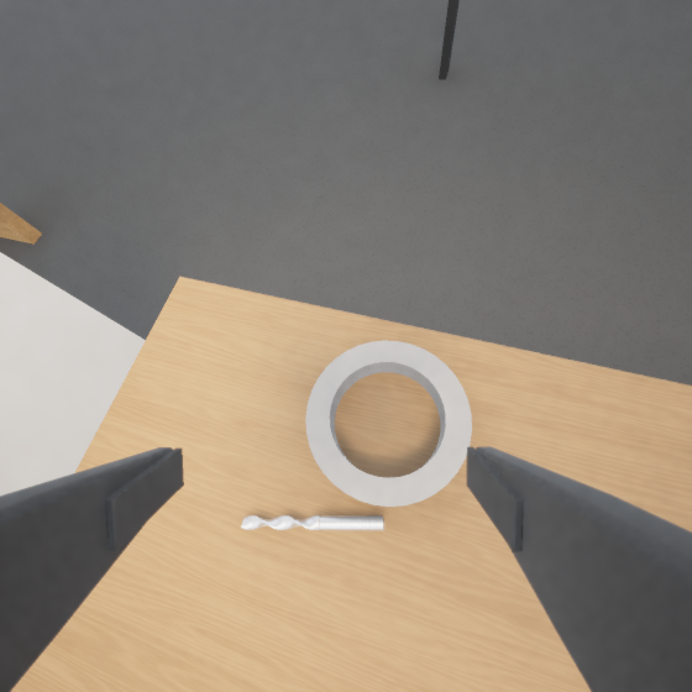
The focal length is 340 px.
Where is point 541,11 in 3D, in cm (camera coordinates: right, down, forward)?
(94.2, -160.8, 165.3)

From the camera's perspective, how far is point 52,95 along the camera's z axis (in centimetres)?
184.3

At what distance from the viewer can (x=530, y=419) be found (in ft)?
0.78

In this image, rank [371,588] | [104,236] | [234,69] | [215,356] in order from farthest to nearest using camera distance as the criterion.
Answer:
[234,69] > [104,236] > [215,356] > [371,588]

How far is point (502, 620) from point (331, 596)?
3.94 inches

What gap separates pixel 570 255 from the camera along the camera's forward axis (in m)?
1.14

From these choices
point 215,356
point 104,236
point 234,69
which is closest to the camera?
point 215,356

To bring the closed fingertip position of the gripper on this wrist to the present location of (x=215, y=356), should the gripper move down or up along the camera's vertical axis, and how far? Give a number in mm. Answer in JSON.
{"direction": "up", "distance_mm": 33}

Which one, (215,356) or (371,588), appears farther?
(215,356)

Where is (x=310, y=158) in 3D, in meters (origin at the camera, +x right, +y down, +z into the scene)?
(-0.148, -0.788, 1.446)

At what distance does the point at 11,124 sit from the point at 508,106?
244.5 centimetres

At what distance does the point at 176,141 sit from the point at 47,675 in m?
1.89

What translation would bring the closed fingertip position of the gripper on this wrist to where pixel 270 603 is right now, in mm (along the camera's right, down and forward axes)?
(-40, 119, 95)

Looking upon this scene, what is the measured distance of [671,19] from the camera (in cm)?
153.0

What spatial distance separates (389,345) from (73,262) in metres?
1.62

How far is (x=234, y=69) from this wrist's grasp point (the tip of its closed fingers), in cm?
225.3

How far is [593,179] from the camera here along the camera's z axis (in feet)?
4.09

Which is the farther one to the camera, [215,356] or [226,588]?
[215,356]

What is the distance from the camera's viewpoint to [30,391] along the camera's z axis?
1.719ft

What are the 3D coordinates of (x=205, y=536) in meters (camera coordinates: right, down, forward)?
(-0.095, 0.129, 0.233)

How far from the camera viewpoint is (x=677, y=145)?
1.26m

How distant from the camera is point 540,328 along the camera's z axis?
1.06 metres

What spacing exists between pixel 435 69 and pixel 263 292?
1.33 meters

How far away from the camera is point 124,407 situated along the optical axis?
0.28 meters

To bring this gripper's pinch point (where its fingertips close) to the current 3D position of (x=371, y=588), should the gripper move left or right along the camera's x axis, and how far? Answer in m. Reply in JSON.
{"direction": "right", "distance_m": 0.023}

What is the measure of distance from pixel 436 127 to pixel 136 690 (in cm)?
173.5
